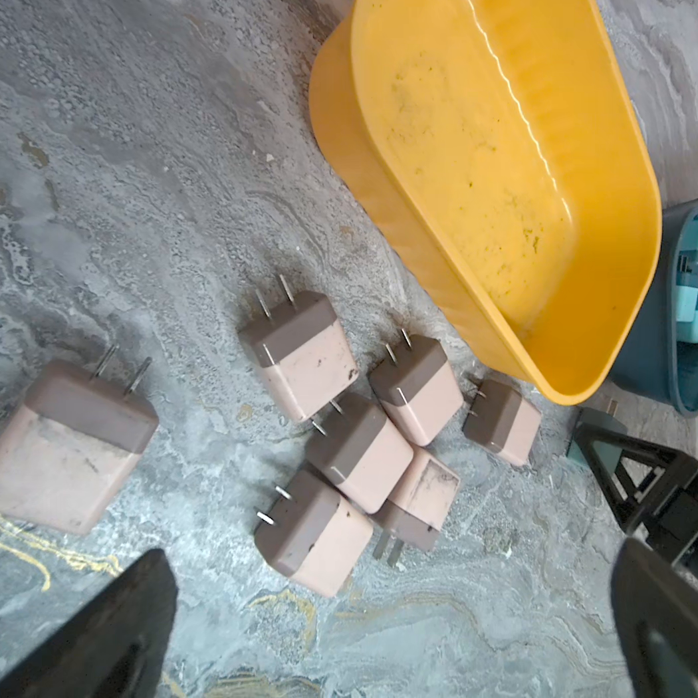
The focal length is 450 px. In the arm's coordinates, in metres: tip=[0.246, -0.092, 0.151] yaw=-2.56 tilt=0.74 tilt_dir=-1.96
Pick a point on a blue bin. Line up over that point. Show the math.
Blue bin: at (663, 369)
Going straight down, the gripper lands at: (212, 407)
Error right in the picture ≈ 0.317 m
Error up in the picture ≈ -0.016 m, after correcting for the viewing angle (in raw pixels, the point is above the landing spot)
Picture right, in the arm's axes = (cos(yaw), sin(yaw)) = (cos(-2.56), sin(-2.56)) = (-0.836, -0.549)
Picture up, in the arm's axes = (-sin(yaw), cos(yaw)) = (0.549, -0.836)
Move = error right × picture right + error up × picture up = 0.317 × (-0.836, -0.549) + (-0.016) × (0.549, -0.836) = (-0.274, -0.161) m
New position = tip + move = (0.246, -0.092) + (-0.274, -0.161) = (-0.028, -0.253) m
Distance to move = √((-0.274)² + (-0.161)²) = 0.318 m
Lined up before the move (within 0.02 m)? 0.318 ≥ 0.02, so no
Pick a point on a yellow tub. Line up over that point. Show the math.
Yellow tub: at (476, 125)
Going straight down, the gripper lands at: (212, 407)
Error right in the picture ≈ 0.160 m
Error up in the picture ≈ 0.141 m
Picture right, in the arm's axes = (cos(yaw), sin(yaw)) = (cos(-2.56), sin(-2.56)) = (-0.836, -0.549)
Picture up, in the arm's axes = (-sin(yaw), cos(yaw)) = (0.549, -0.836)
Move = error right × picture right + error up × picture up = 0.160 × (-0.836, -0.549) + 0.141 × (0.549, -0.836) = (-0.056, -0.206) m
New position = tip + move = (0.246, -0.092) + (-0.056, -0.206) = (0.190, -0.298) m
Distance to move = √((-0.056)² + (-0.206)²) = 0.213 m
Lined up before the move (within 0.02 m)? 0.213 ≥ 0.02, so no
